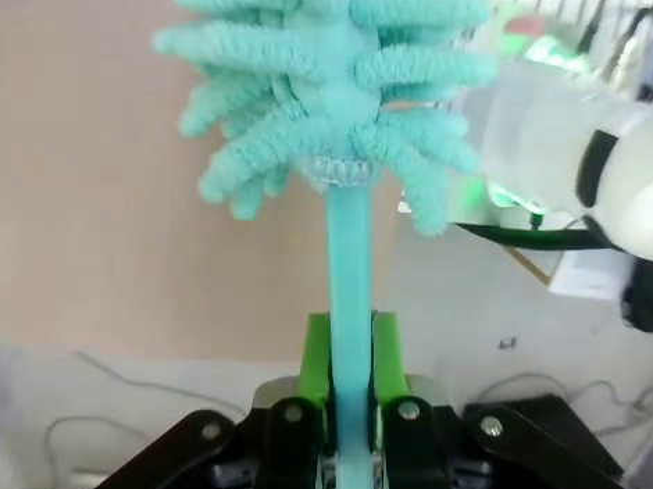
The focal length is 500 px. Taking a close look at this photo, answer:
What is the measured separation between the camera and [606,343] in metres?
1.55

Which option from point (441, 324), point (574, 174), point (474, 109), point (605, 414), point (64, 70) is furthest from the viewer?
point (605, 414)

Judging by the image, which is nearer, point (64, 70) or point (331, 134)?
point (331, 134)

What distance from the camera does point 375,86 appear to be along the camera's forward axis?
9.3 cm

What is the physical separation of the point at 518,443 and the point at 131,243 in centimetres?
28.9

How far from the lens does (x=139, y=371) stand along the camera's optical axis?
1255 mm

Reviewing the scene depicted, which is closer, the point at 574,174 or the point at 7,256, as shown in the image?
the point at 7,256

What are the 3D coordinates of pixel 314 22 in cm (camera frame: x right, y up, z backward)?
(-0.2, 4.1, -8.7)

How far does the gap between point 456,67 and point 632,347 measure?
1921 mm

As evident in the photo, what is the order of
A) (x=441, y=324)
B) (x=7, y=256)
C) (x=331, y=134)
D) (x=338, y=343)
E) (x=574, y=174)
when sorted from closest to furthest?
(x=331, y=134), (x=338, y=343), (x=7, y=256), (x=574, y=174), (x=441, y=324)

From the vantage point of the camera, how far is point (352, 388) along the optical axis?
0.12 meters

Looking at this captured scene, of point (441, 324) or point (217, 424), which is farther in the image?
point (441, 324)

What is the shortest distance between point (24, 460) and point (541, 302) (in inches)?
66.22

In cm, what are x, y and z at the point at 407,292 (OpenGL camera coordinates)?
(20.4, -12.2, -125.8)

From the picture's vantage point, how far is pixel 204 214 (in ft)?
1.07

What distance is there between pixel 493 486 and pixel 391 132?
7.6 cm

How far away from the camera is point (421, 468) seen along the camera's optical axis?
86 millimetres

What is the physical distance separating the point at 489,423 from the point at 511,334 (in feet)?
4.71

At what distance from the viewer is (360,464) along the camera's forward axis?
12.5cm

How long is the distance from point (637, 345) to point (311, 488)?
193.6 cm

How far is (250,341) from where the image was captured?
0.38 metres

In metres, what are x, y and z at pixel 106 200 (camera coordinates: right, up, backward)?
(-0.143, 0.027, -0.306)

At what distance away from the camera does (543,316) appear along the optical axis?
1420 millimetres
